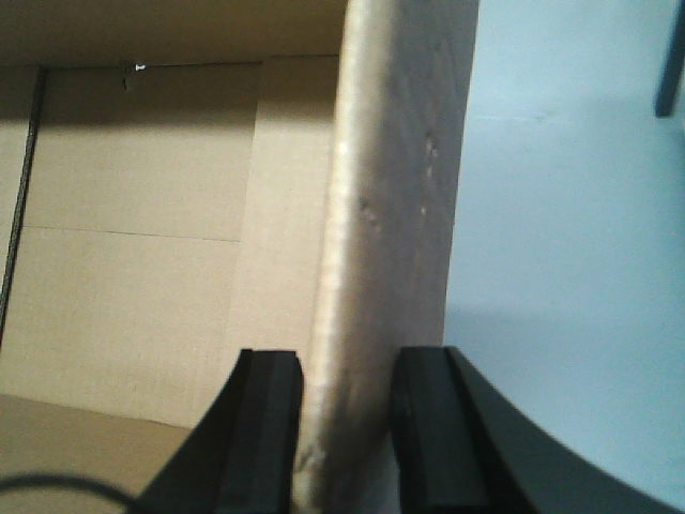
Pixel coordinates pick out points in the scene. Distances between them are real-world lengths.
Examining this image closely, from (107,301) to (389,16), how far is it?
0.34 meters

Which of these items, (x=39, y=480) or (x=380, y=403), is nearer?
(x=380, y=403)

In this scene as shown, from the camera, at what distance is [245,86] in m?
0.37

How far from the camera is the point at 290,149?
1.127ft

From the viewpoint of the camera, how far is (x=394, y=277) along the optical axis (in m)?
0.12

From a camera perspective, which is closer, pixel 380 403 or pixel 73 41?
pixel 380 403

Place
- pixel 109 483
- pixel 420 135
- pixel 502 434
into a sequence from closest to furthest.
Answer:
1. pixel 502 434
2. pixel 420 135
3. pixel 109 483

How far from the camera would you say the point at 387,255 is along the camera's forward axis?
11.5 centimetres

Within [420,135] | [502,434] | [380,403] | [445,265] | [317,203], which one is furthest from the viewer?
[317,203]

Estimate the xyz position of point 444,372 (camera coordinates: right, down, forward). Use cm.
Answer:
(2.0, 2.6, 10.2)

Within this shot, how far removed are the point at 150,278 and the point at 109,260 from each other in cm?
3.9

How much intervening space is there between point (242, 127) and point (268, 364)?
28.6 centimetres

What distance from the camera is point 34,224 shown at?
0.41 metres

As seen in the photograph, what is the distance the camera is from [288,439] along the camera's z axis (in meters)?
0.09

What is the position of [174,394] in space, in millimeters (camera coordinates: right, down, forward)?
(-111, 103, 352)

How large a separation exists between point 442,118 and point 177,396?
10.81 inches

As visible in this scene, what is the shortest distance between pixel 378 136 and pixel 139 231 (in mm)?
315

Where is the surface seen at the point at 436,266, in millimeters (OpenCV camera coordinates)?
(31, 9, 175)

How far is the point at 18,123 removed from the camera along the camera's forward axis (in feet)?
1.38

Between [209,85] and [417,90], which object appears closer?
[417,90]

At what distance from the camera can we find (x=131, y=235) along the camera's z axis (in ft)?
1.26

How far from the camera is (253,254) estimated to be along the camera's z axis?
1.123 ft

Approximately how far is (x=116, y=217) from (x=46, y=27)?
13.2 cm
